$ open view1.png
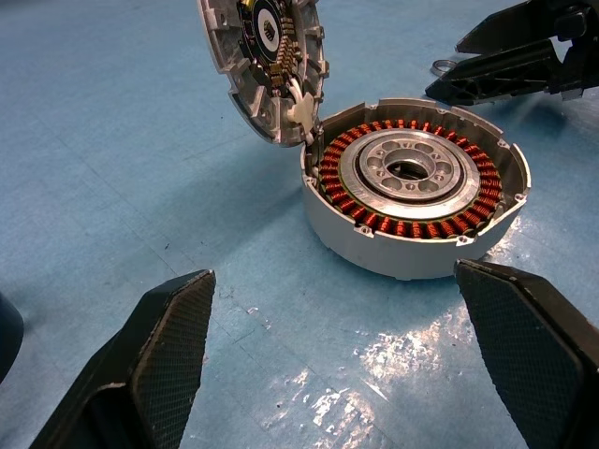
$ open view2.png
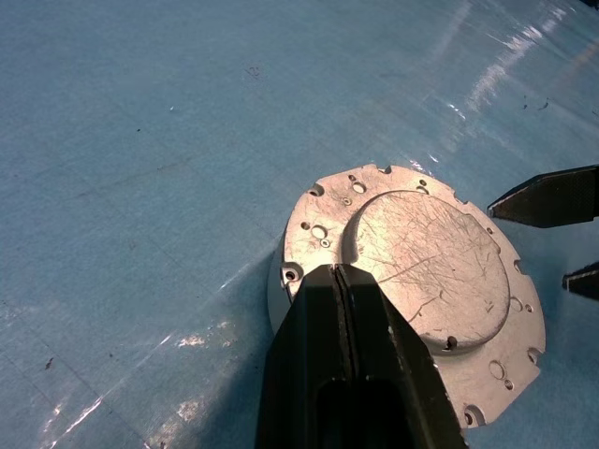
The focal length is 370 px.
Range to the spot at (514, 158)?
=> Roughly 27.0 centimetres.
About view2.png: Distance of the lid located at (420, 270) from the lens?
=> Roughly 10.7 centimetres.
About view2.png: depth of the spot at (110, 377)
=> Roughly 11.4 centimetres.
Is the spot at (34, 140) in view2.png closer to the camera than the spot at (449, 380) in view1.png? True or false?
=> False.
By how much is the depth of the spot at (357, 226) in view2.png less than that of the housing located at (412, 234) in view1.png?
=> 3.1 centimetres.
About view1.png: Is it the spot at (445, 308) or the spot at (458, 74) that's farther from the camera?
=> The spot at (458, 74).
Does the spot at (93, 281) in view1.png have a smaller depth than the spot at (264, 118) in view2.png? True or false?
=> True.
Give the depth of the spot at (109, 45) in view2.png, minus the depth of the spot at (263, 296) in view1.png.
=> 4.3 centimetres.
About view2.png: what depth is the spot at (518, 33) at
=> Roughly 44.1 centimetres.
